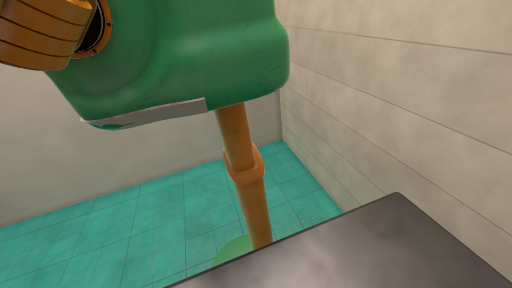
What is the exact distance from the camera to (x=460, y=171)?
1.859 ft

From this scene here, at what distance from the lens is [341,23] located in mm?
824

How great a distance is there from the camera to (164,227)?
1352 mm

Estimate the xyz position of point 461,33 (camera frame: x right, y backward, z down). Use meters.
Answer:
(0.496, -0.478, -0.267)

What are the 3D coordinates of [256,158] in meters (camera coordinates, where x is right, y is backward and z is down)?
(0.001, -0.508, 0.037)

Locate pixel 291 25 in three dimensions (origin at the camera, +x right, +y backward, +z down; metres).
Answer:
(0.215, -1.200, -0.718)

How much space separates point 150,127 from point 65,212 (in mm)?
992

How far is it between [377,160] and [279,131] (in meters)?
1.126

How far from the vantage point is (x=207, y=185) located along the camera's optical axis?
1617mm

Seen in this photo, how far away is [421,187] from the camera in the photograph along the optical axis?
2.287 ft

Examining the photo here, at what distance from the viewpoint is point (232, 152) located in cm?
44.1

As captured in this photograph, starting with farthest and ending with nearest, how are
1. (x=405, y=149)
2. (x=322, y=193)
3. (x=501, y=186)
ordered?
(x=322, y=193)
(x=405, y=149)
(x=501, y=186)

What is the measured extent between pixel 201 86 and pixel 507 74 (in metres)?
0.640

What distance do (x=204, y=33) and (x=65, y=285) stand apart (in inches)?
65.17

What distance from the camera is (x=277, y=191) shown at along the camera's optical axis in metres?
1.472

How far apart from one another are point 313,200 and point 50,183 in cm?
195.2

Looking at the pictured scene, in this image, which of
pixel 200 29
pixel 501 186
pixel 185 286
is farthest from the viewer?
pixel 501 186

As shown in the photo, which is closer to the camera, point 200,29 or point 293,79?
point 200,29

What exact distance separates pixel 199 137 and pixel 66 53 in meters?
1.553

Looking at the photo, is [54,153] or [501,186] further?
[54,153]

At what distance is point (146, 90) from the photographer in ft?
0.827

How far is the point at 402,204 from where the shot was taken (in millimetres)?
339
